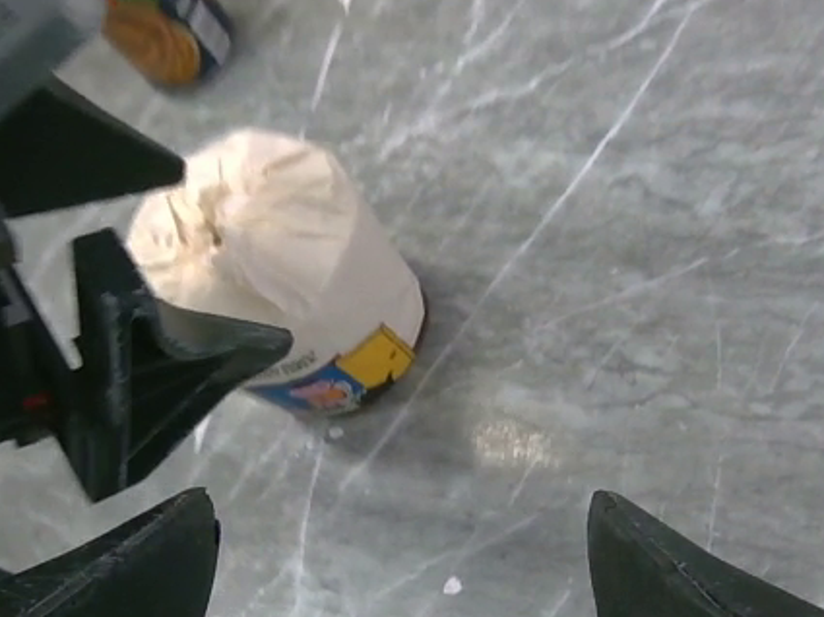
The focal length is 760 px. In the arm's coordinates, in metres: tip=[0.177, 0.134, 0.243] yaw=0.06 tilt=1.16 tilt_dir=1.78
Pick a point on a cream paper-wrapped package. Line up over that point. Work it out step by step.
Cream paper-wrapped package: at (266, 237)
Where the gripper would land: (578, 575)
Error right in the image ≈ -0.102 m
Error up in the image ≈ 0.131 m
Image right, in the arm's axes = (cos(yaw), sin(yaw)) = (cos(0.06), sin(0.06)) = (0.998, 0.060)
Image up, in the arm's axes = (-sin(yaw), cos(yaw)) = (-0.060, 0.998)
Move = error right * image right + error up * image up = -0.102 * (0.998, 0.060) + 0.131 * (-0.060, 0.998) = (-0.110, 0.125) m
Target = tip + move = (0.177, 0.134) + (-0.110, 0.125) = (0.067, 0.259) m
Length of the move = sqrt((-0.110)^2 + 0.125^2) = 0.167 m
Lined up before the move (within 0.02 m)? 0.167 >= 0.02, so no
